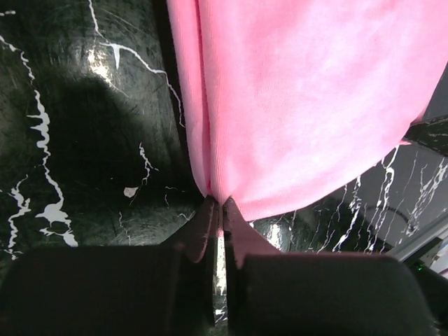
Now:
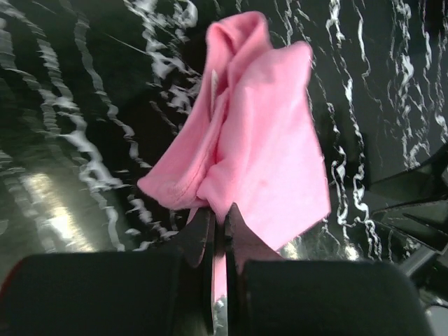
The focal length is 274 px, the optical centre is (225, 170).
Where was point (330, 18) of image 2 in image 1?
out of view
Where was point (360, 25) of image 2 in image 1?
out of view
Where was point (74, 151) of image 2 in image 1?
out of view
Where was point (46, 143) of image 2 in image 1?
out of view
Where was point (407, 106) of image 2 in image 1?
out of view
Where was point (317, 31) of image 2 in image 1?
out of view
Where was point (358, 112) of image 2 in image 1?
out of view
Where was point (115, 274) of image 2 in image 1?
on the gripper
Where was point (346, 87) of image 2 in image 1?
out of view
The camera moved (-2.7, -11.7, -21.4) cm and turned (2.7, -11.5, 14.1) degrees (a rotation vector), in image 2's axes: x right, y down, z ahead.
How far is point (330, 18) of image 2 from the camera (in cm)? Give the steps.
In image 1: out of view, so can't triangulate
Estimated depth ≈ 32.0 cm
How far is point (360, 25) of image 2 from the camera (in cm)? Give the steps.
In image 1: out of view, so can't triangulate
Estimated depth ≈ 34.4 cm
